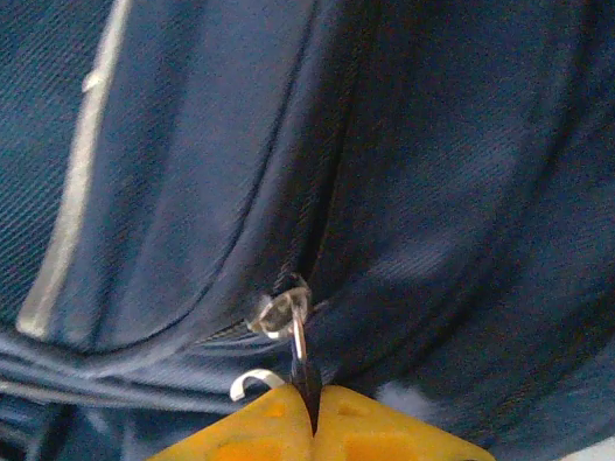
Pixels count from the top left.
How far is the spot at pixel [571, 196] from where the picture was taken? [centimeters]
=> Roughly 10.7 centimetres.
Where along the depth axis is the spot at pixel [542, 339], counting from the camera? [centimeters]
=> Roughly 11.3 centimetres.
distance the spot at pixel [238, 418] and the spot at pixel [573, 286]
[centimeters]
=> Roughly 8.6 centimetres.
